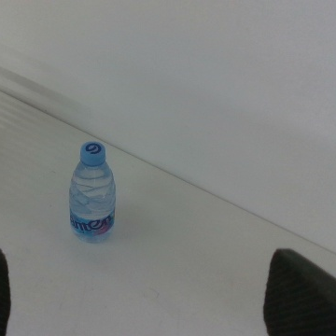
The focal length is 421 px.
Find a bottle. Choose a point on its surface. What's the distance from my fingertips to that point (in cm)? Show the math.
Where the fingertips would meet: at (134, 284), depth ≈ 11.9 cm
Bottle: at (92, 190), depth ≈ 54.3 cm
Ahead = object depth - fingertip depth = 54.3 - 11.9 = 42.4 cm
Right of the fingertips ≈ -2.8 cm
Down from the fingertips ≈ -0.5 cm
Distance = √(ahead² + right² + down²) = √(42.4² + (-2.8)² + (-0.5)²) = 42.5 cm
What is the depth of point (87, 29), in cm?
64.7
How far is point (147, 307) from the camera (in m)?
0.56
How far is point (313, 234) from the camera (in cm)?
63.2
